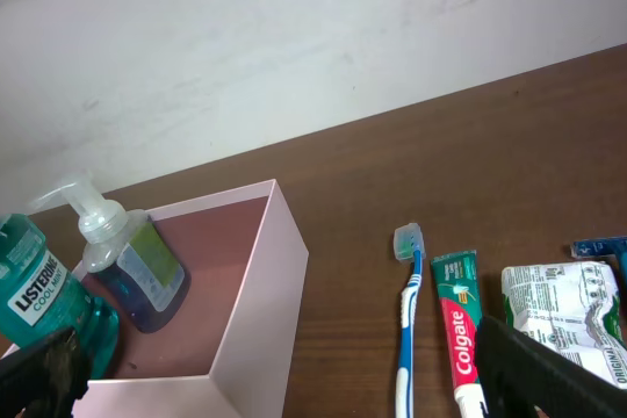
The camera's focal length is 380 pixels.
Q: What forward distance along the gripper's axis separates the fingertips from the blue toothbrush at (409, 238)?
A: around 22 centimeters
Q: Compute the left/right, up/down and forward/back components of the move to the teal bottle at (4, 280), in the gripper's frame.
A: left by 17 centimeters; down by 8 centimeters; forward by 13 centimeters
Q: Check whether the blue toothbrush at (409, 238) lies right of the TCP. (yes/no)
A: yes
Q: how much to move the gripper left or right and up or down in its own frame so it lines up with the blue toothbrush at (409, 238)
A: right by 13 centimeters; down by 9 centimeters
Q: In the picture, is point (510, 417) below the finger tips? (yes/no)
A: yes
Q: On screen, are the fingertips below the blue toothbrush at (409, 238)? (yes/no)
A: yes
